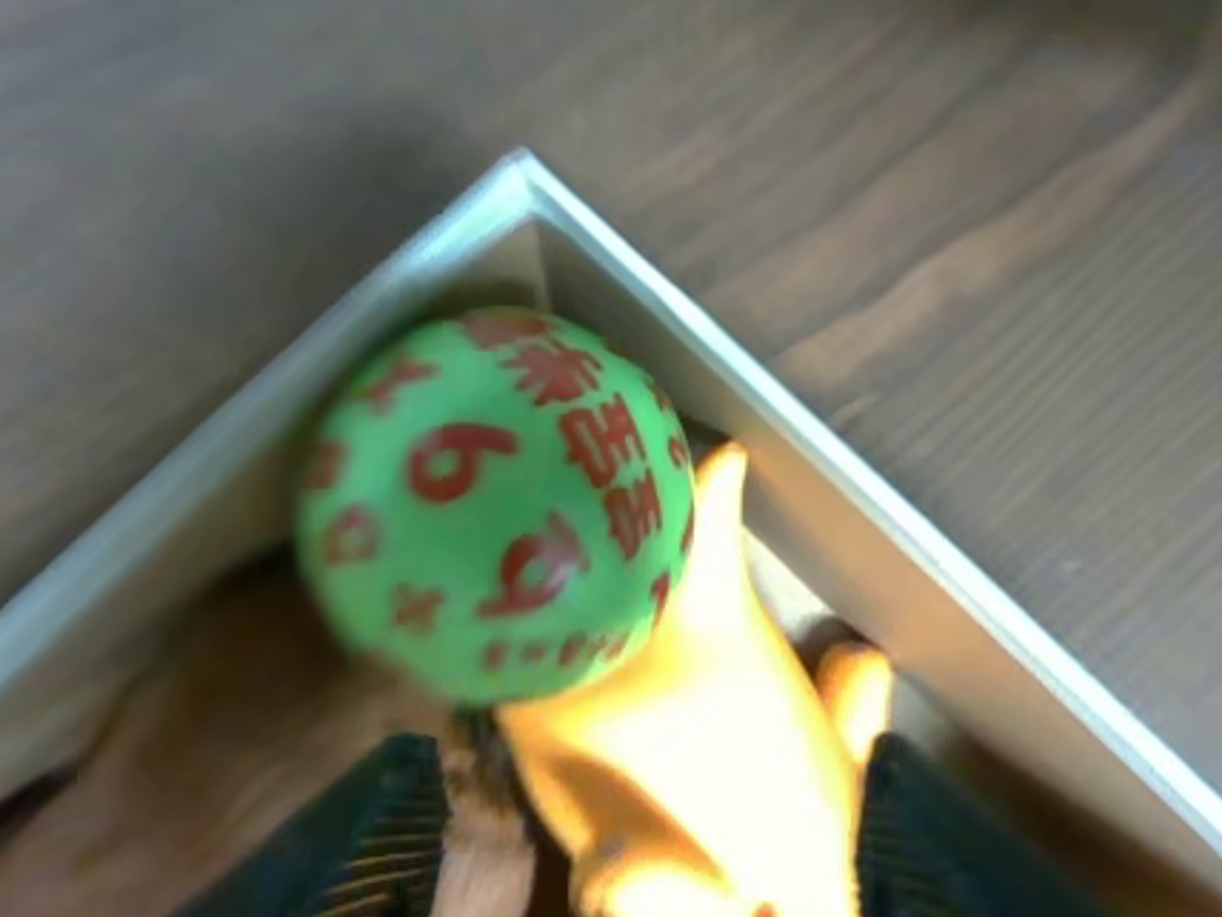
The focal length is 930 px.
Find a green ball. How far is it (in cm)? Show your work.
Location: (495, 524)
Edge pixels: (410, 671), (589, 333)
Size in the image = √((589 − 410)² + (671 − 333)²) = 382 px
Real size ≈ 5.7 cm
Distance from the camera = focal length × real size / size in the image = 930 × 5.7 / 382 = 13.9 cm
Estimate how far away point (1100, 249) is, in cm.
25.4
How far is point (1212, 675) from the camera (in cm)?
23.6
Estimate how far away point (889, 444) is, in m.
0.24
